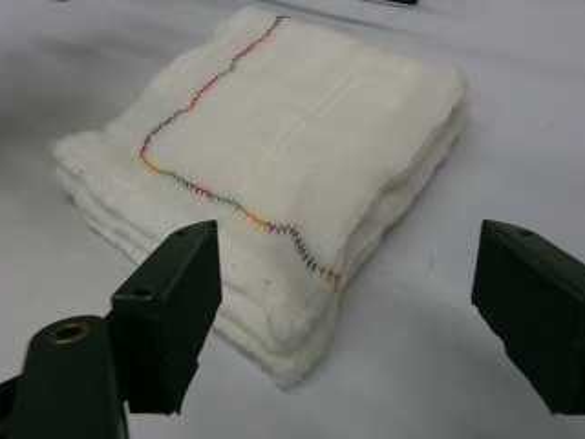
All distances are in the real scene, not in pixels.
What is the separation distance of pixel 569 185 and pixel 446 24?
0.378 feet

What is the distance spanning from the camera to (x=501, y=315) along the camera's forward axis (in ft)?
0.272

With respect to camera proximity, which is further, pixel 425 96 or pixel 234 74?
pixel 234 74

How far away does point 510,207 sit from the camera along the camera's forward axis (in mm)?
142

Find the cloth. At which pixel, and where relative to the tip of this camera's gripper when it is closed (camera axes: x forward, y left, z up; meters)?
(282, 165), offset (0.038, 0.018, 0.029)

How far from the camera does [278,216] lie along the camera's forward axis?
139 mm

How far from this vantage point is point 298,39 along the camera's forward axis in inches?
7.39

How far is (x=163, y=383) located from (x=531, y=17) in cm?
23.6

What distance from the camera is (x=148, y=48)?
0.249 m

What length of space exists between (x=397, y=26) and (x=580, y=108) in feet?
0.337

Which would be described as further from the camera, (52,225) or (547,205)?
(52,225)

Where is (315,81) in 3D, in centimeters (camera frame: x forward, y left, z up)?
(17.0, -1.0, 5.9)

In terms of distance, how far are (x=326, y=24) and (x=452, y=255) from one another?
0.160 meters

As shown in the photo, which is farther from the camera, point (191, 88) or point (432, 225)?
point (191, 88)

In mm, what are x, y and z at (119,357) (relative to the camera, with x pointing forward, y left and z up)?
(67, 28, -23)

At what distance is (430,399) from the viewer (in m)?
0.113

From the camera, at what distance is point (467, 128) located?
0.544ft

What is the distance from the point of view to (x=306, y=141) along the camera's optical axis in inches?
6.02
